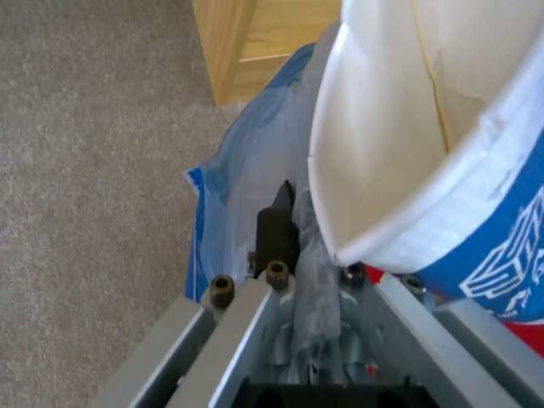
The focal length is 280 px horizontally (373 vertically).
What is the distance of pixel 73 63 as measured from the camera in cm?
36.9

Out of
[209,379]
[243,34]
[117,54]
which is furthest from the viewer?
[117,54]

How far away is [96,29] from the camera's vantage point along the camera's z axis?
15.23 inches

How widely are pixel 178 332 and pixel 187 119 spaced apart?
1.238 feet

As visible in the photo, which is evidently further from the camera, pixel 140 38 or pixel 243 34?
pixel 140 38

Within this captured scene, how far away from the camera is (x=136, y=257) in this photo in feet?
1.186

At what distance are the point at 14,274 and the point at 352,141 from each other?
0.388 m

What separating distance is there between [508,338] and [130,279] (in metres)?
0.376

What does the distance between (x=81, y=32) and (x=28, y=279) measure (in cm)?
25.2

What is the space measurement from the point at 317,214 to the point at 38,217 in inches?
14.54

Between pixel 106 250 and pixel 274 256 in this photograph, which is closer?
pixel 274 256

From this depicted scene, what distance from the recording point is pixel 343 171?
115mm

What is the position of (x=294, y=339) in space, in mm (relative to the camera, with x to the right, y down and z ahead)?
(8, 35, 95)

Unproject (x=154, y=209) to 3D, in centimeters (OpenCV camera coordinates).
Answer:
(-15.9, 0.5, 37.9)

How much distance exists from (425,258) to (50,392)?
15.69 inches

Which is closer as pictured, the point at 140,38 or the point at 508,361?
the point at 508,361

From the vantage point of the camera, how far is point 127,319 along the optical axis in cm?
34.7

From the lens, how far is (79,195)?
347mm

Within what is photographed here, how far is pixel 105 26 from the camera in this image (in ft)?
1.284

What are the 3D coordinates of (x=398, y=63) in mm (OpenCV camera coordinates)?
(56, -46, 120)

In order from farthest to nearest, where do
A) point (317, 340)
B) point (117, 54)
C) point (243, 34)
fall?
point (117, 54) → point (243, 34) → point (317, 340)

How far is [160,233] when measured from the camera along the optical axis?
37.7cm

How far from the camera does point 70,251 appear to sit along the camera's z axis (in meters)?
0.335
